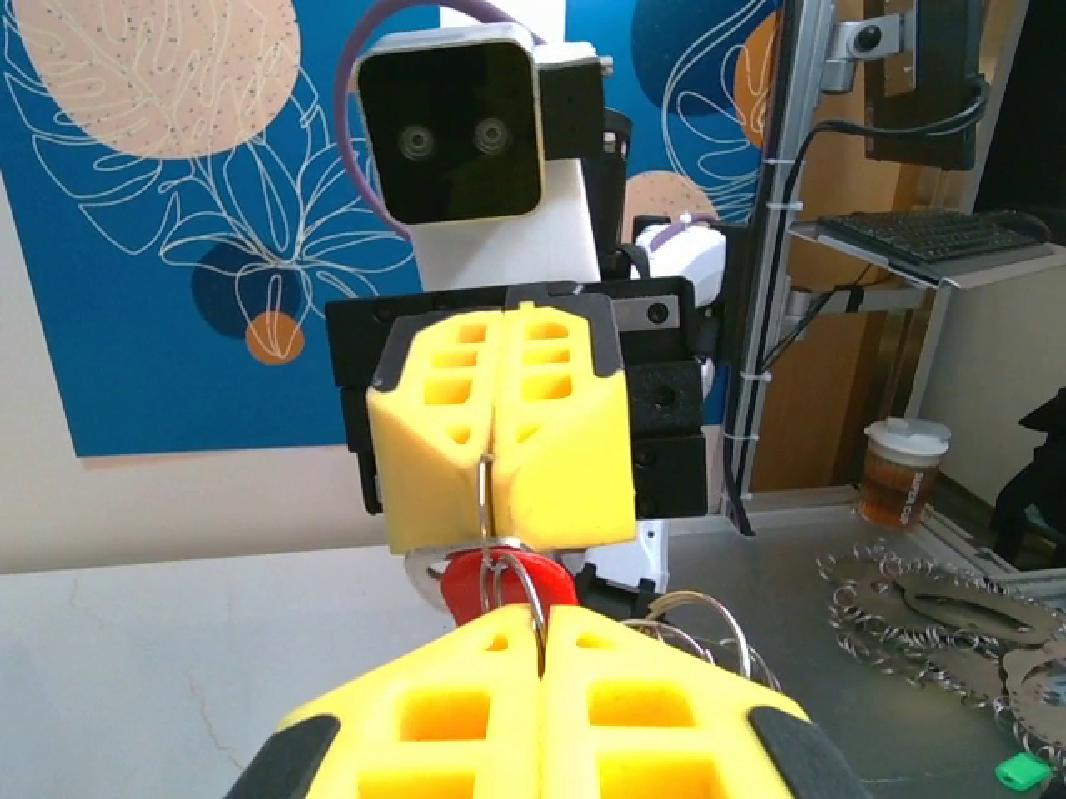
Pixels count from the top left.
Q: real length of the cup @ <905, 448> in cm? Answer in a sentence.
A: That's around 14.4 cm.
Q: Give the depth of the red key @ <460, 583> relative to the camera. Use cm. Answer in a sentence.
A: That's 10.7 cm.
